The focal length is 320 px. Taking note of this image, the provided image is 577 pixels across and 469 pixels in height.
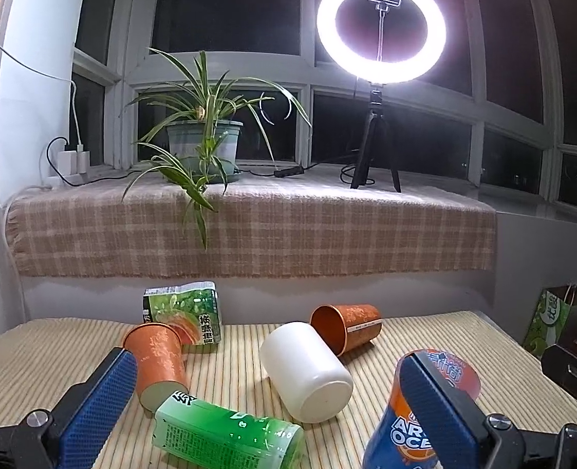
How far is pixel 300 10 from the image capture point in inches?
40.56

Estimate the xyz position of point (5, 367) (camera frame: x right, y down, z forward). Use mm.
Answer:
(-370, 166, 261)

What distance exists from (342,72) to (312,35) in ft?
0.625

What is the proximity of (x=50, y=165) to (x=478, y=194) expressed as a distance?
1.673m

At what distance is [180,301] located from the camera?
1.189 feet

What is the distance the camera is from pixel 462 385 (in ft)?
0.560

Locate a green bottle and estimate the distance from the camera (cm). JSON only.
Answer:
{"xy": [228, 444], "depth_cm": 18.9}

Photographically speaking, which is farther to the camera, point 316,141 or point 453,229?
point 316,141

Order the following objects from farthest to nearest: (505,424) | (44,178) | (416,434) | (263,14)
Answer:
(263,14), (44,178), (416,434), (505,424)

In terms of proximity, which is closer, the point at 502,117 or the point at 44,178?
the point at 44,178

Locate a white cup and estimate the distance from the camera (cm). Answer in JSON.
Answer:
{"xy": [304, 372], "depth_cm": 26.8}

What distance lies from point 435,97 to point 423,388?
1.470m

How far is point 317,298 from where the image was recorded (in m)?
0.512

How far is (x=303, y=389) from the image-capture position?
25.8 centimetres

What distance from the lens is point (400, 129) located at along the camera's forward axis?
127.0 cm

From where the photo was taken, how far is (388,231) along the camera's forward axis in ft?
1.652

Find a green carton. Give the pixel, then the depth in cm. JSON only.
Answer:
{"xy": [184, 314], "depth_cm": 35.5}

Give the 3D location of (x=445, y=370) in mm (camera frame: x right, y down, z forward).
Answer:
(111, 91, 186)

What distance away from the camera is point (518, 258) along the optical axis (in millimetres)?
592

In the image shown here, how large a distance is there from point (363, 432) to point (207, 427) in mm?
161
